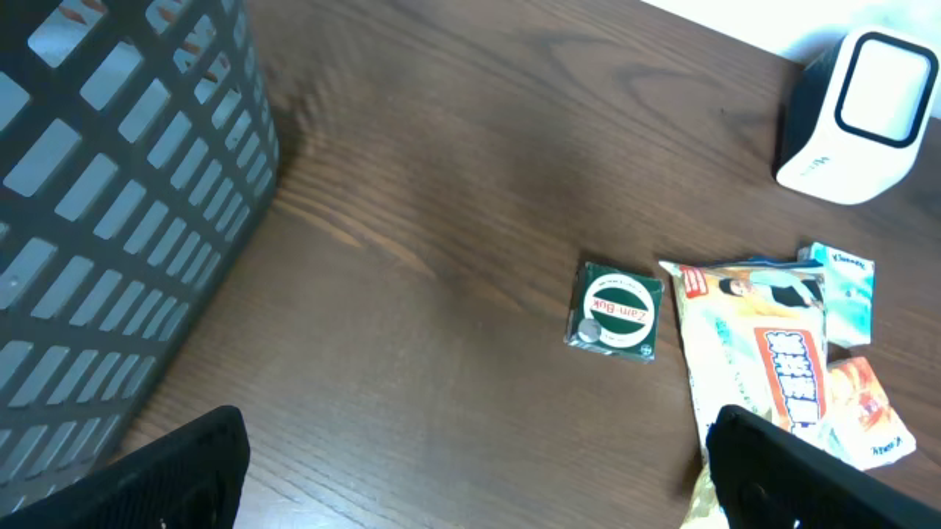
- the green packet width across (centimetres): 6.3
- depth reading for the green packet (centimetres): 35.9
